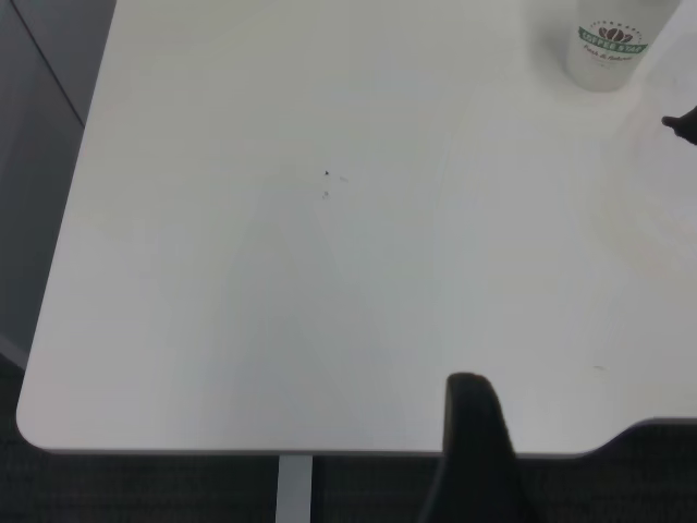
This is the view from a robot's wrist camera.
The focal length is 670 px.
Tell me how far into the scene point (656, 210) sits, measured from the camera. (in centimetres) Reply in plain English. Point (656, 210) sits about 54.5 centimeters away.
Is point (176, 246) out past 31 centimeters from the camera? Return a boolean. true
Checking: how far is point (635, 64) from my camera right now (centimetres)? Reply in plain English. Looks like 57.6 centimeters.
From this vantage point, how far off is point (142, 260) (centimetres)? Reply in plain English. The depth is 53.5 centimeters.
Which lies at the greater depth: point (373, 159) or point (35, 70)? Reply in plain English. The farther one is point (35, 70).
